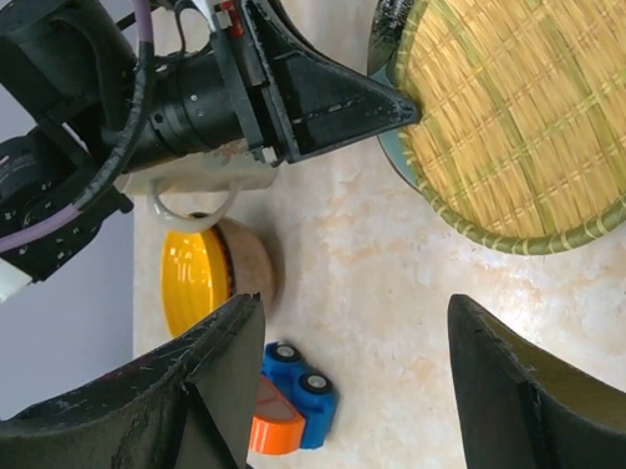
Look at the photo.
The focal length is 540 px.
### For this image, determine the depth of point (x=281, y=447). Give it in mm. A rough figure will do.
roughly 429 millimeters

### Figure out whether point (x=295, y=438) or point (x=488, y=183) is nearer the camera.
point (x=488, y=183)

### Which one's nearer, point (x=254, y=213) or point (x=426, y=263)?
point (x=426, y=263)

### Point (x=77, y=383) is how far from the camera (mm)? A rough figure will do.
roughly 840 millimeters

### Along the viewing direction, how far away is point (x=16, y=95) (mm)? A rough figure will do.
roughly 311 millimeters

### What is the direct line distance between point (x=16, y=95) and point (x=488, y=183) (mm)? A rough figure will do.
roughly 268 millimeters

### Distance between point (x=426, y=263) and point (x=281, y=447) please
Give it in mm. A rough figure will do.
roughly 188 millimeters

